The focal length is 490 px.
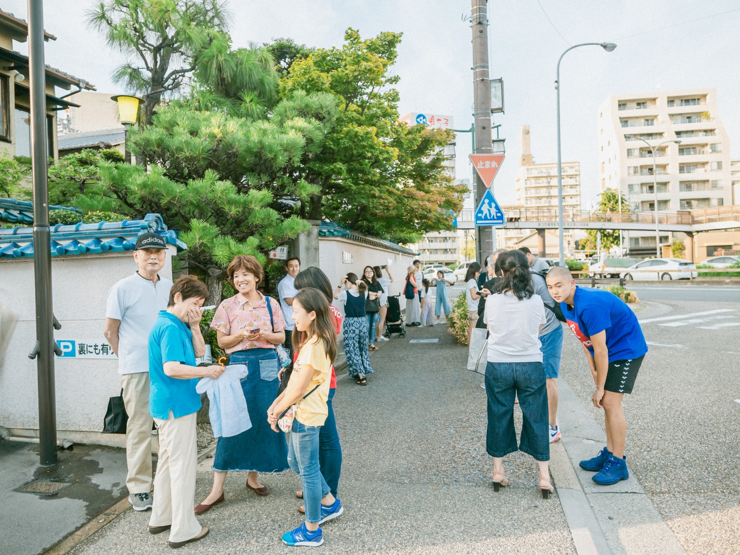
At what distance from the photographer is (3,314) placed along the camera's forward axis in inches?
191

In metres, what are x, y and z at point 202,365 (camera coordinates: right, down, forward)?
(-1.06, 0.56, 3.13)

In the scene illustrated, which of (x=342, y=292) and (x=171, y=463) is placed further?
(x=342, y=292)

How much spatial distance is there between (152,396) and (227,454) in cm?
79

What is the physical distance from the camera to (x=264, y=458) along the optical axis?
3565 mm

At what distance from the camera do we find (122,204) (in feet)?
22.4

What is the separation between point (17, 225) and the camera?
5397 millimetres

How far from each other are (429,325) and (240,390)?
1078 cm

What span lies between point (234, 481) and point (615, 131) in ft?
225

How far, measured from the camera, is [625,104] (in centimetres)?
6331

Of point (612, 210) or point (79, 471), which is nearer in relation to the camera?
point (79, 471)

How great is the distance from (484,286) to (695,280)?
25033 mm

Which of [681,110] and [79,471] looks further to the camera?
[681,110]

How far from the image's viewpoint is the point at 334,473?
325cm

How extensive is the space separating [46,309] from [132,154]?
12.6ft

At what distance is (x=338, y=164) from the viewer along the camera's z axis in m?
9.23

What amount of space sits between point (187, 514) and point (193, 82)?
8960 mm

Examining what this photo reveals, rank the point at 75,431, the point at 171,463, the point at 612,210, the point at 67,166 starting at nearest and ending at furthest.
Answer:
the point at 171,463, the point at 75,431, the point at 67,166, the point at 612,210

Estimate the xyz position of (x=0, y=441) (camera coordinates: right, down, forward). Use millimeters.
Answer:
(-3577, 1588, 4754)

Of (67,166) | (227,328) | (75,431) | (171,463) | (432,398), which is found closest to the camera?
(171,463)

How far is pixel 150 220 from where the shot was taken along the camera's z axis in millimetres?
4446

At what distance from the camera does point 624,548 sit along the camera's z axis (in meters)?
2.84

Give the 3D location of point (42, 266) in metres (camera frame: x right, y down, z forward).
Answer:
(-2.67, -0.09, 4.01)
